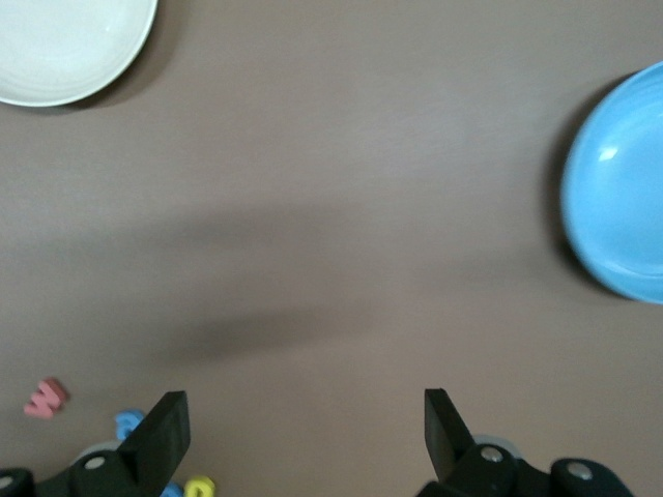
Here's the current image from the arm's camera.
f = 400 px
The range from the camera to the spot at pixel [479, 202] is 34cm.
The spot at pixel [153, 99] appears at a camera distance of 32cm.
The spot at pixel [466, 103] appears at a camera distance of 33cm.
The spot at pixel [130, 21] appears at a camera distance of 31cm.
The image puts the spot at pixel [115, 220] at a depth of 34cm.
